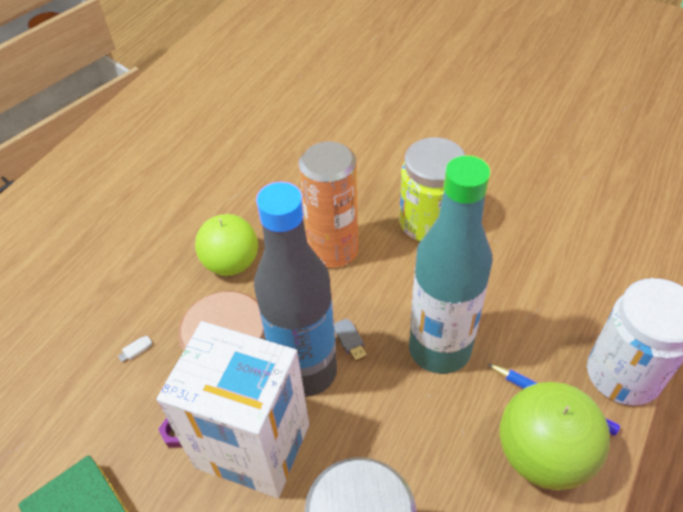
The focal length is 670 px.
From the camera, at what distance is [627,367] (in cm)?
55.0

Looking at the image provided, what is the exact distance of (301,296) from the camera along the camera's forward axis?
495 mm

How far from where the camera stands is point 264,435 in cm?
46.5

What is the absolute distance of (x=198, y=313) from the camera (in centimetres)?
62.8

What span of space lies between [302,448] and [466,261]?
22.1 cm

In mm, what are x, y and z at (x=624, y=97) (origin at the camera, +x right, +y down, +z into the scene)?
(361, -202, 858)

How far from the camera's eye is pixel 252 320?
62.1 centimetres

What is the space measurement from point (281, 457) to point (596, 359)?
0.287 metres

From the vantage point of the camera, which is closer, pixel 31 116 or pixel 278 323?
pixel 278 323

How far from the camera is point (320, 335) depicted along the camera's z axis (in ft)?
1.773

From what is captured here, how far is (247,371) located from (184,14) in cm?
218.7

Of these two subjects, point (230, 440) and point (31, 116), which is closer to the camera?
point (230, 440)

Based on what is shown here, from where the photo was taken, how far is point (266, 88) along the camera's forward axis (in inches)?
35.31

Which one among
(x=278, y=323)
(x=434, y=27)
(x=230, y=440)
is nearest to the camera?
(x=230, y=440)

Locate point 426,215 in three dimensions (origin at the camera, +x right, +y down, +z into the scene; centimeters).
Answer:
(8.6, -4.1, 68.0)

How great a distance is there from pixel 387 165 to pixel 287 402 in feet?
1.240

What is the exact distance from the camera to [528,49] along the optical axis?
92.9 centimetres
